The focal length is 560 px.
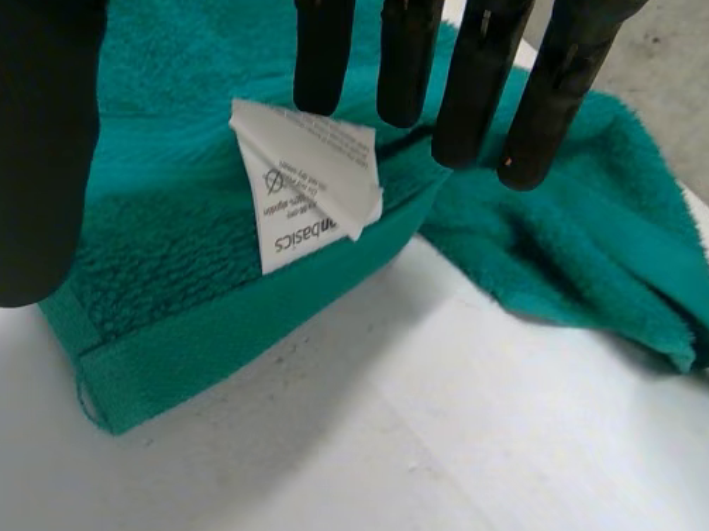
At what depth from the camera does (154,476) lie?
0.383 feet

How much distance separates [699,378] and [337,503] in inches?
9.46

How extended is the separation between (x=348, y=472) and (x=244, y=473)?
3.0 centimetres

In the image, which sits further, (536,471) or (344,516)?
(536,471)

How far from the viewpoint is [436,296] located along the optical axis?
0.215 metres

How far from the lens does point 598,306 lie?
0.259m

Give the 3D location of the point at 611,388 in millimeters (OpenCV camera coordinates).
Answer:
(109, 52, 243)

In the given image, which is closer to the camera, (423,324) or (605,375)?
(423,324)

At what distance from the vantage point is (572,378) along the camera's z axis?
0.231 meters

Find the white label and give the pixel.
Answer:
[312,176]

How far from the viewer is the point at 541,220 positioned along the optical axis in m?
0.259

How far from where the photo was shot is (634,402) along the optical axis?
0.246 meters

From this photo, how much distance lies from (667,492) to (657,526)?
0.021 meters

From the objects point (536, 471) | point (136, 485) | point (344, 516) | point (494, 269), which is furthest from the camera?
point (494, 269)

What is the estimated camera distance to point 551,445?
197 millimetres

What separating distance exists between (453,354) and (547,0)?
1.774 feet

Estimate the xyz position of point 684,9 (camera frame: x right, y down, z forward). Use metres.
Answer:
(0.313, -0.244, 0.547)

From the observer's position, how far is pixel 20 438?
0.349ft
